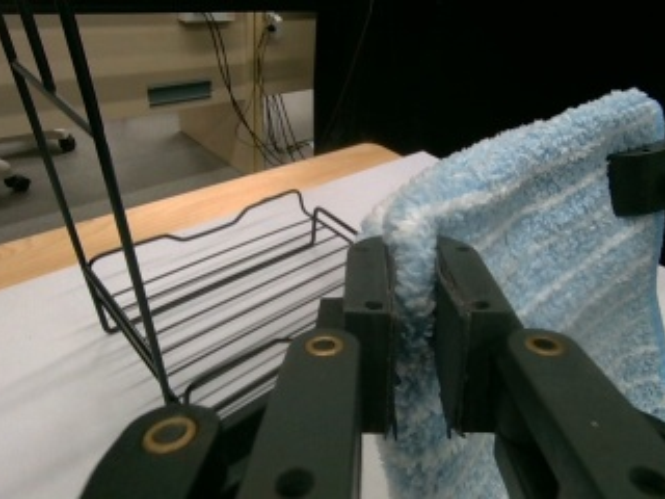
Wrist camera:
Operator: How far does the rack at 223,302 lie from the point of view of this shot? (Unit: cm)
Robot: roughly 37.7 centimetres
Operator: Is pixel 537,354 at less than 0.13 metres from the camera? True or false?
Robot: true
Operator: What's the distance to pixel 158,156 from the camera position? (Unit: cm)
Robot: roughly 189.3 centimetres
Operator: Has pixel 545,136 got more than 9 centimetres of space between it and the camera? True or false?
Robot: true
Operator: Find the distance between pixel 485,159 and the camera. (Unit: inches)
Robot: roughly 5.1 inches
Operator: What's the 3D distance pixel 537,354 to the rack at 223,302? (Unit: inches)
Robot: roughly 13.2 inches
